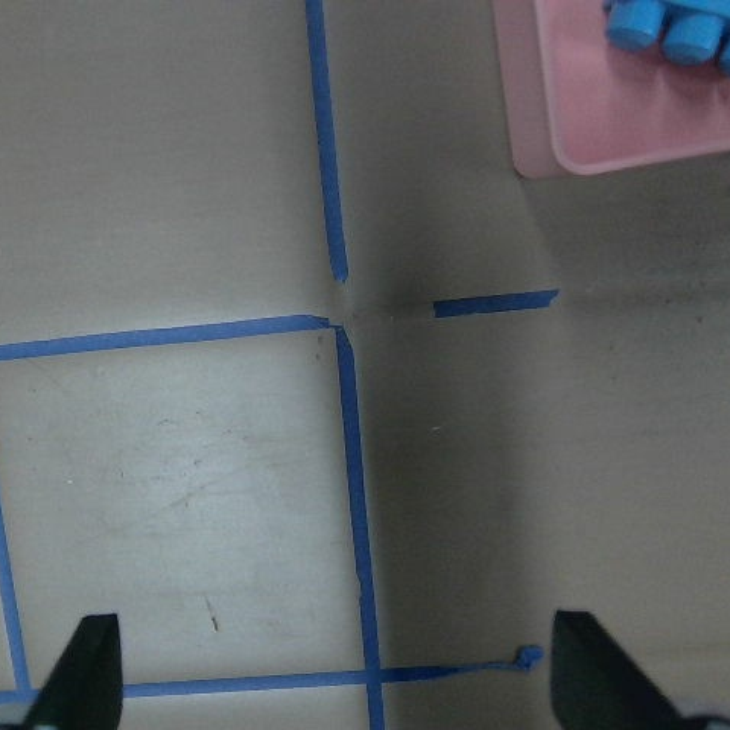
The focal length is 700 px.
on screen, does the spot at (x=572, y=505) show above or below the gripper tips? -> above
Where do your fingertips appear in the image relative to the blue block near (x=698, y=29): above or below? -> below
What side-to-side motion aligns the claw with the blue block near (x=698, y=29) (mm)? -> 175 mm right
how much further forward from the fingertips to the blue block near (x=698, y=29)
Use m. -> 0.177 m
